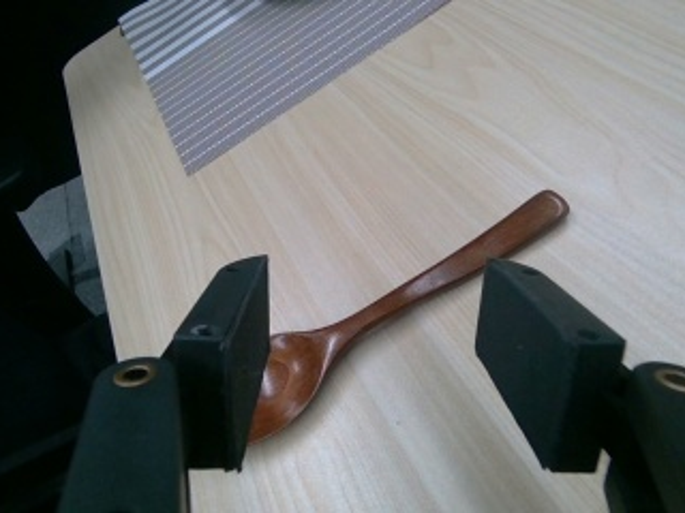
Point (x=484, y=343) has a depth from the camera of 110 millimetres.
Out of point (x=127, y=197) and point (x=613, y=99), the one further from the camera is point (x=127, y=197).
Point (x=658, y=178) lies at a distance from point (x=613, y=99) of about 51 millimetres.
